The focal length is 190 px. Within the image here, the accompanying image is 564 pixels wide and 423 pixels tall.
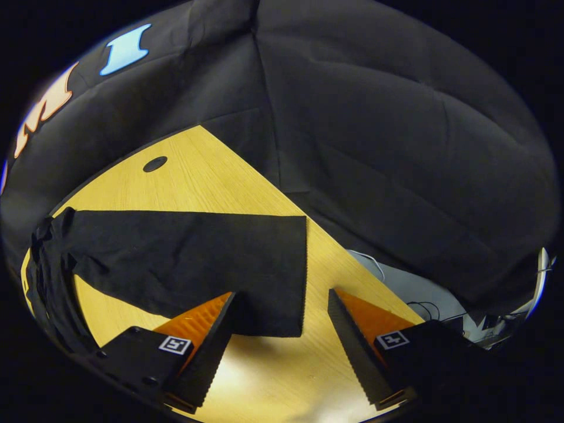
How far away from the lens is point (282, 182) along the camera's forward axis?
1071 mm

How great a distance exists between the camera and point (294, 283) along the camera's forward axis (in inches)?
5.80

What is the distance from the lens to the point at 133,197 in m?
0.242

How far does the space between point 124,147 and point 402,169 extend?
920 mm

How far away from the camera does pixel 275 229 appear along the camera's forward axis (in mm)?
185

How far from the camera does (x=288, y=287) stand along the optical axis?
145mm

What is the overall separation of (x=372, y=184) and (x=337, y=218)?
0.294 metres

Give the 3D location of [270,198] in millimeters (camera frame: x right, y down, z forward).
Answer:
(-12, -16, 213)

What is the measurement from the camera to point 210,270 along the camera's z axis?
0.514ft

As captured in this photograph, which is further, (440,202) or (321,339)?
(440,202)

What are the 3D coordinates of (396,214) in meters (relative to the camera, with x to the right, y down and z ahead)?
(0.419, 0.001, 0.622)

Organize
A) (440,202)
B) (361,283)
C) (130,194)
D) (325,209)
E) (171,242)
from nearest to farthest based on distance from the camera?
(361,283) < (171,242) < (130,194) < (440,202) < (325,209)

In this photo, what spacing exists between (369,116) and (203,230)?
56.2 centimetres

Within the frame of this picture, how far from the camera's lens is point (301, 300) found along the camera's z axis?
13.7cm

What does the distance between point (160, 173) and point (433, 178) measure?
0.674 m

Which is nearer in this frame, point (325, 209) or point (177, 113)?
point (177, 113)

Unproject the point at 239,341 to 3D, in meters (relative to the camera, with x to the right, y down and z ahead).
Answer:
(-0.032, 0.111, 0.113)

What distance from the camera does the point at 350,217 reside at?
82.3cm

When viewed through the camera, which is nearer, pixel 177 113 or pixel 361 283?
pixel 361 283

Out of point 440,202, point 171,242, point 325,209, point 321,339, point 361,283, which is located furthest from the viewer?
point 325,209

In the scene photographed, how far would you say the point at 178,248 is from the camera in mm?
174

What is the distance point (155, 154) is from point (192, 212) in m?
0.257

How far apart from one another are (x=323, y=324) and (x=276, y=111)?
0.874m
